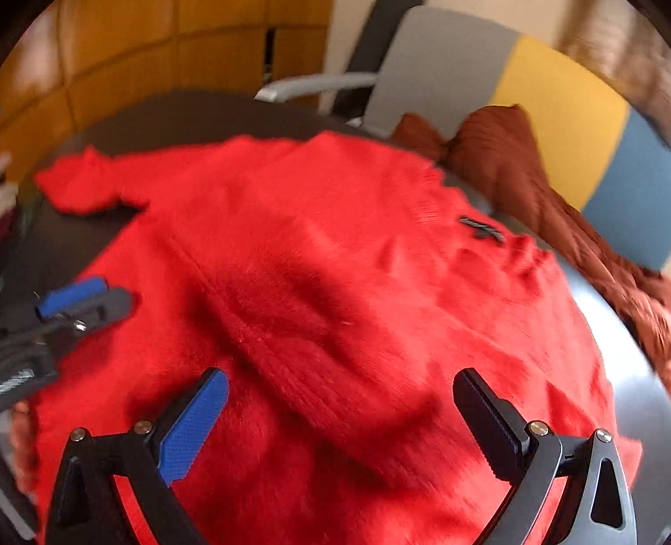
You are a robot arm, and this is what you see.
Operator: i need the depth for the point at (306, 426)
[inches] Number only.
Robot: 4.1
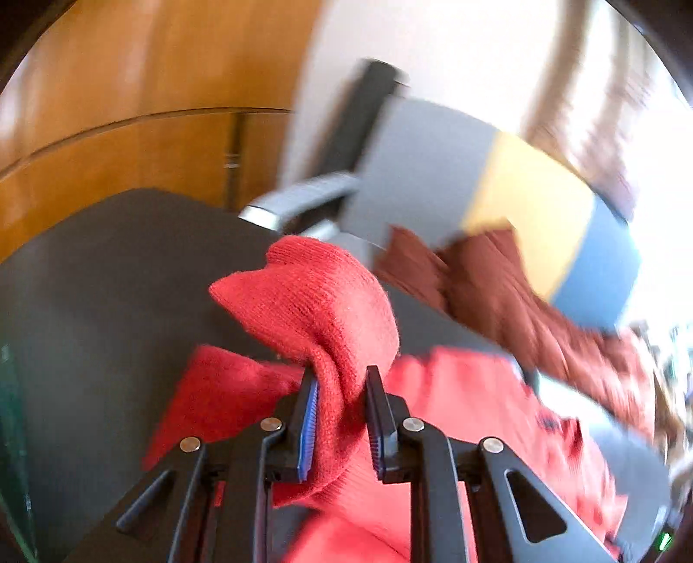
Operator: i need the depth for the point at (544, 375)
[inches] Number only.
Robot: 12.5
